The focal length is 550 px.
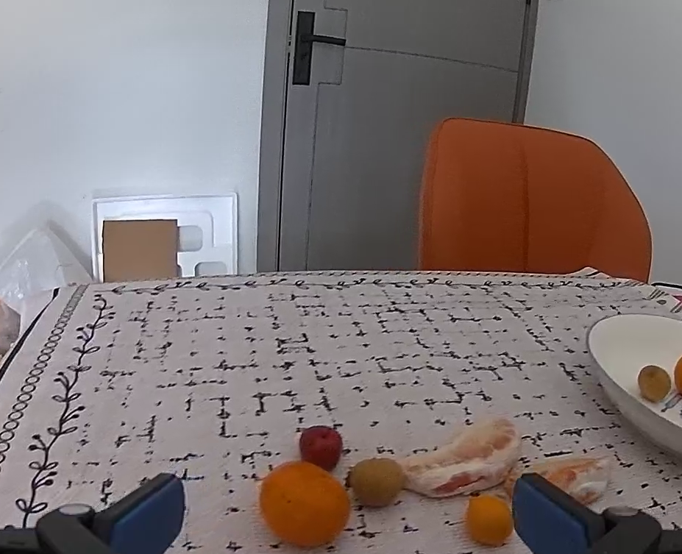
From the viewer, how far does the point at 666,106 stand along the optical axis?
113.9cm

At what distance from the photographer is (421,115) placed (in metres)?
1.734

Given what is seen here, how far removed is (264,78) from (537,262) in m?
1.060

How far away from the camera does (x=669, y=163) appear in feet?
3.766

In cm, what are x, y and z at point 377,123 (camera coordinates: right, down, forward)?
(11.3, -49.4, 171.6)

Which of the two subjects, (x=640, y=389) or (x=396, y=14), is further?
(x=396, y=14)

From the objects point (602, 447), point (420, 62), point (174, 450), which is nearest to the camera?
point (174, 450)

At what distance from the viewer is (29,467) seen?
0.845 ft

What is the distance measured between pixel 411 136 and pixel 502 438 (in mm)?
1566

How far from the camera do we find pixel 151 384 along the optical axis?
351 mm

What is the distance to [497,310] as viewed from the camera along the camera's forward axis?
0.495 meters

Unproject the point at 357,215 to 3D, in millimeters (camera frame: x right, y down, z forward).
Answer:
(53, -205, 1804)

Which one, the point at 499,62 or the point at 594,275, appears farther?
the point at 499,62

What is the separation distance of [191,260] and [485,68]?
1161mm

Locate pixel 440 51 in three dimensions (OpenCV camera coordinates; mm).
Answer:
(317, -745, 1671)

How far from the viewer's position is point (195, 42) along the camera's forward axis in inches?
59.71

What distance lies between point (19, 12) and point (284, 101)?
0.914 metres

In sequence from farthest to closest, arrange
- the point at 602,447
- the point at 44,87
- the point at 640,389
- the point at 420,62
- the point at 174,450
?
the point at 420,62
the point at 44,87
the point at 640,389
the point at 602,447
the point at 174,450

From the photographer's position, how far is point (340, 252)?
6.016ft

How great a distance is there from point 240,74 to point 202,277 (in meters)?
1.234

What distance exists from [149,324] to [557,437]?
0.324 metres

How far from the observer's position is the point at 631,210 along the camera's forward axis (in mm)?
883

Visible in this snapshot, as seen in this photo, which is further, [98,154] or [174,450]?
[98,154]
